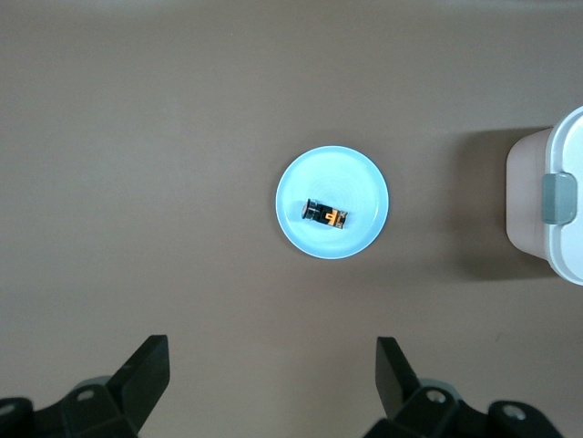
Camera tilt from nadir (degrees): 5
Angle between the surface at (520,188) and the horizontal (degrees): 82
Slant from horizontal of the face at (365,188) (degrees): 11
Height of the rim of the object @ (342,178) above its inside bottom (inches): 0.6
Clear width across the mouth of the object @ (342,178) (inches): 6.8
